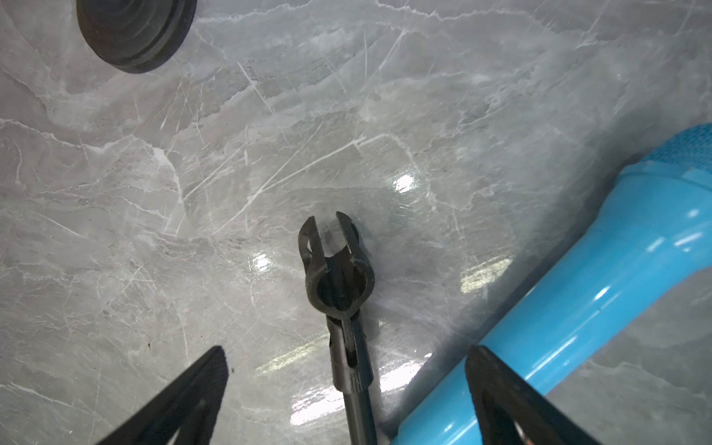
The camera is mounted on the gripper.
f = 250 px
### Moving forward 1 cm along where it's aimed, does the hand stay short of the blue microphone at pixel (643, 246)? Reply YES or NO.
YES

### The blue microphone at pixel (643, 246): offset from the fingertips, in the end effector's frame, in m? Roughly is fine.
Right: 0.13 m; up: 0.03 m; forward: 0.03 m

